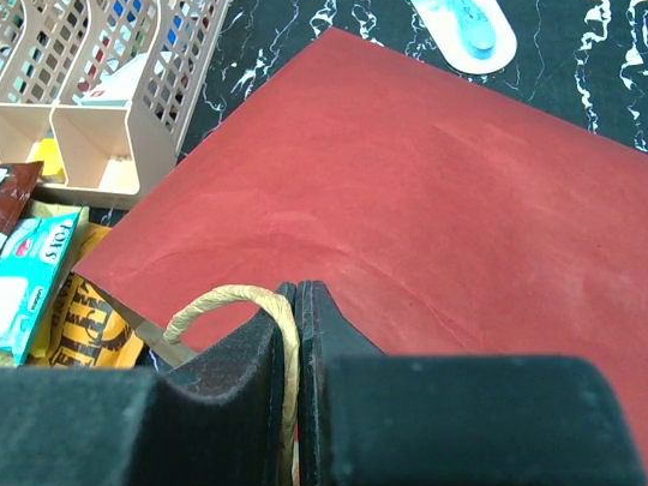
Query: Depth reading at pixel (x=504, y=264)? Use mm. Number only.
Result: 219
Query: If I drew a straight line from pixel (x=516, y=255) to pixel (x=468, y=36), how long would it be? Use mm. Number only.
Result: 316
Query: Depth reading at pixel (x=379, y=262)? Use mm. Number only.
Result: 212
Query: Which object, pixel (x=516, y=255) or pixel (x=468, y=36), has more distance to the camera?
Result: pixel (x=468, y=36)
Query: Pixel (x=346, y=105) is how far from the camera? Use mm. Number only.
Result: 283
Query: How far is pixel (x=394, y=288) from me, looking through this camera? Use mm. Number only.
Result: 205
